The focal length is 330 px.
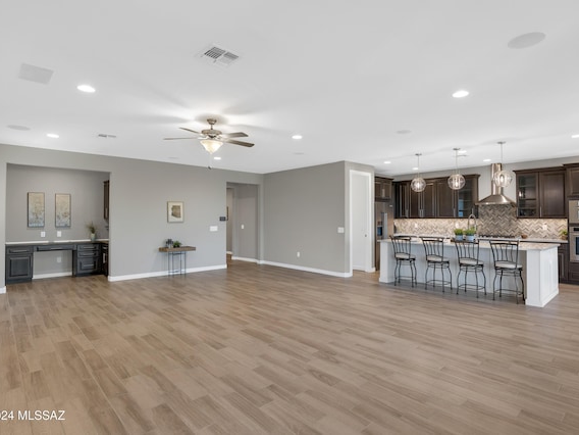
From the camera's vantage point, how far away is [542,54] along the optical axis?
108 inches

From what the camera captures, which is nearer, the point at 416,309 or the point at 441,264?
the point at 416,309

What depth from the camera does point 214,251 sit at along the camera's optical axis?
30.7ft

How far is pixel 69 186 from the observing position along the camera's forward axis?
27.7ft

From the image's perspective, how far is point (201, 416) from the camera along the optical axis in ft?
7.91

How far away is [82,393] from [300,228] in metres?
6.77

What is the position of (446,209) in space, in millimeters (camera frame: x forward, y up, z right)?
(9234, 216, 4456)

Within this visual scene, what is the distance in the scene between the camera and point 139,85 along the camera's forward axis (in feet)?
11.7

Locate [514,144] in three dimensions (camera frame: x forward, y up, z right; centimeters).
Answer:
(611, 137, 424)

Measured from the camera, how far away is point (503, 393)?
8.51ft

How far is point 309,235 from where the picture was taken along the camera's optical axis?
29.1ft

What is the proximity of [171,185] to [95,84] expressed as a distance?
5125 mm

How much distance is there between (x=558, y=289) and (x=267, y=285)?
225 inches

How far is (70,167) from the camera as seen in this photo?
723 cm

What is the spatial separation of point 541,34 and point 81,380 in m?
4.68

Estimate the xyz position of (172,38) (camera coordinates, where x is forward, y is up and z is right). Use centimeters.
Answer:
(263, 139, -90)

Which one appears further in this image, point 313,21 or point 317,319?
point 317,319

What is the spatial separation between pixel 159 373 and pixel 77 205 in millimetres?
7017

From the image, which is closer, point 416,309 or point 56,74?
point 56,74

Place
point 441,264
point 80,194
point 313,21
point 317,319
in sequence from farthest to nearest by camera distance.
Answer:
point 80,194 > point 441,264 > point 317,319 > point 313,21

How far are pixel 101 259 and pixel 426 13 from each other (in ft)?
28.7

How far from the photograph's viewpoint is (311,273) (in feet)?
28.2

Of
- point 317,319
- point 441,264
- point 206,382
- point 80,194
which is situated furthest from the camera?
point 80,194
